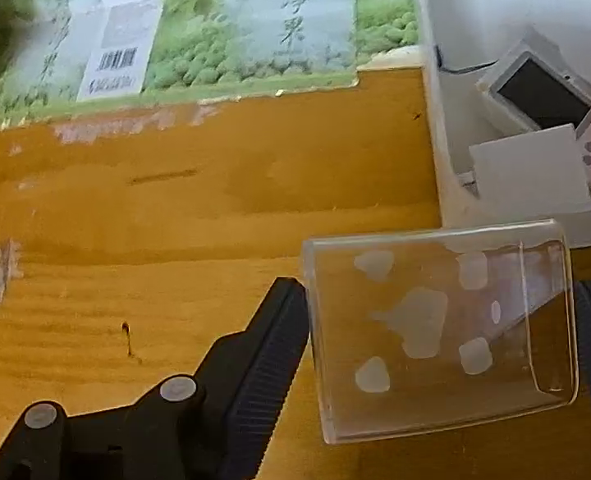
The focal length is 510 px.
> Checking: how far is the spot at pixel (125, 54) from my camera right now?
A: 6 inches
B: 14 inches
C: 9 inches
B
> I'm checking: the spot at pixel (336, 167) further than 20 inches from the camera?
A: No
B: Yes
A
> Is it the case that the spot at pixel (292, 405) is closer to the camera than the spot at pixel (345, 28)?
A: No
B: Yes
B
